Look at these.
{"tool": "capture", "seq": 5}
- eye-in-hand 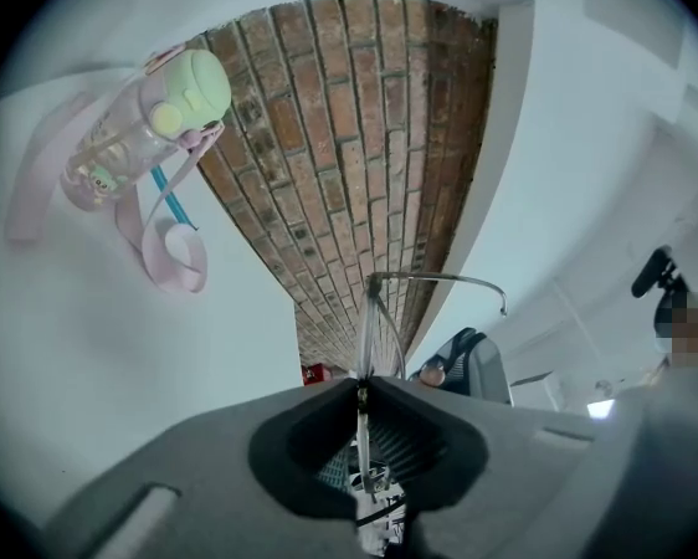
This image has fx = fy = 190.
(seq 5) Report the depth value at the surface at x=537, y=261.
Around 31.1 inches.

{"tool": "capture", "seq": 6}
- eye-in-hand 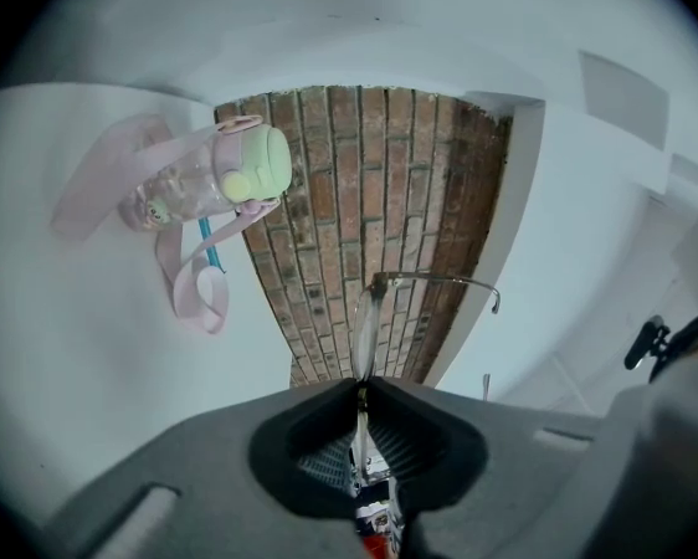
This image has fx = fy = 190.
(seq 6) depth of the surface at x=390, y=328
Somewhere near 30.0 inches.

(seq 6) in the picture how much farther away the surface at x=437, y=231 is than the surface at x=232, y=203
Depth difference is 14.4 inches.

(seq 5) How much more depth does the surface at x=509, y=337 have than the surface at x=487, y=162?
Roughly 42.3 inches farther from the camera.

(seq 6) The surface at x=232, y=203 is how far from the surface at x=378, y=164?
~14.1 inches

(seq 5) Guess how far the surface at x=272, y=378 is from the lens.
Estimated at 17.2 inches.

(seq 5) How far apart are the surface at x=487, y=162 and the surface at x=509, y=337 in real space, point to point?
Best guess: 73.9 inches.

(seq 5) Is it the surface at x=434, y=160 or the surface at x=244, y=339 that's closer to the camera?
The surface at x=244, y=339 is closer.

